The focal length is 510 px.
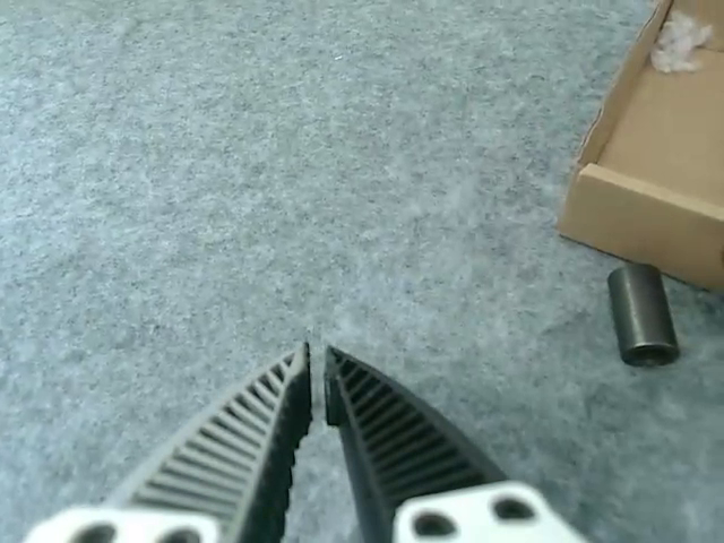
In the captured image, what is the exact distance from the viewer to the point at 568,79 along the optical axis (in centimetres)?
26.0

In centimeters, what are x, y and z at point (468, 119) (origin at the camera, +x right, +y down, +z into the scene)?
(5.3, -7.6, 25.3)

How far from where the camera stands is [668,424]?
174 mm

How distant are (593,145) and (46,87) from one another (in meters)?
0.299

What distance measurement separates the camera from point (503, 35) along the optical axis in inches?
11.11

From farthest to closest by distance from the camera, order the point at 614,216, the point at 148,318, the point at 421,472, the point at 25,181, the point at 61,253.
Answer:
1. the point at 25,181
2. the point at 61,253
3. the point at 148,318
4. the point at 614,216
5. the point at 421,472

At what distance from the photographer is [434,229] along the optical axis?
0.222 m

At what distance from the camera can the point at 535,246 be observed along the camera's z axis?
21.3cm

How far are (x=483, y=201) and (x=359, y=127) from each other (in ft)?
0.249

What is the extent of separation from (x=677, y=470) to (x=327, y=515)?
11.5 cm

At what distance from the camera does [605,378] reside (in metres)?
0.183

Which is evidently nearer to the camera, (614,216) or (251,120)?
(614,216)

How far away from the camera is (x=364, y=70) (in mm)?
278

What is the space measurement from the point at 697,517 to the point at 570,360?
0.060 m

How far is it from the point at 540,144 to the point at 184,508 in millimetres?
221

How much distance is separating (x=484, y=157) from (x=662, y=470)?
0.145 m

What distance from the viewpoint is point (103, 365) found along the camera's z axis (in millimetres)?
206

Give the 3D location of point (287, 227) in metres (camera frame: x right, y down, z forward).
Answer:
(-0.033, -0.021, 0.231)

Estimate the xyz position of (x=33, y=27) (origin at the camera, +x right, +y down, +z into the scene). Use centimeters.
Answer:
(-21.6, -16.2, 33.5)

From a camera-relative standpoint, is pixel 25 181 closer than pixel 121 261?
No

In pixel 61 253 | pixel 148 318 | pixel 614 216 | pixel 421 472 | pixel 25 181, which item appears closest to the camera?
pixel 421 472

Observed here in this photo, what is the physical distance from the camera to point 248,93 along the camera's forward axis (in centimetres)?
27.9

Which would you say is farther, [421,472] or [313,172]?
[313,172]
